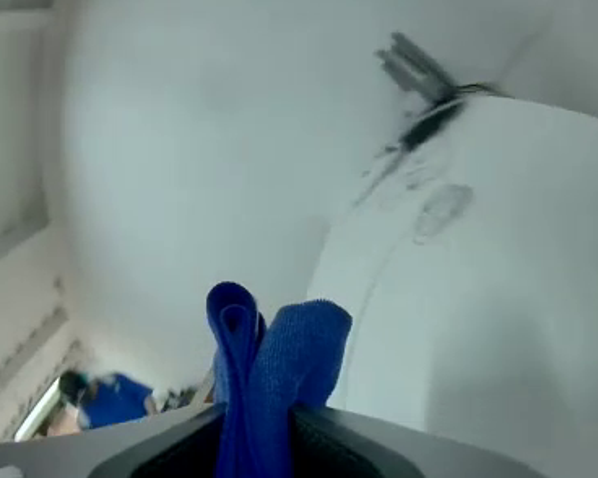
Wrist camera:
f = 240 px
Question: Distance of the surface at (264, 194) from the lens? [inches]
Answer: 41.0

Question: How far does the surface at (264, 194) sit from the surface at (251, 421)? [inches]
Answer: 39.6

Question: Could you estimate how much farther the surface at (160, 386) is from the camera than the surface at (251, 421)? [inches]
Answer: 92.5

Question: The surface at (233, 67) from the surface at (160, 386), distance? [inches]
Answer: 130.4

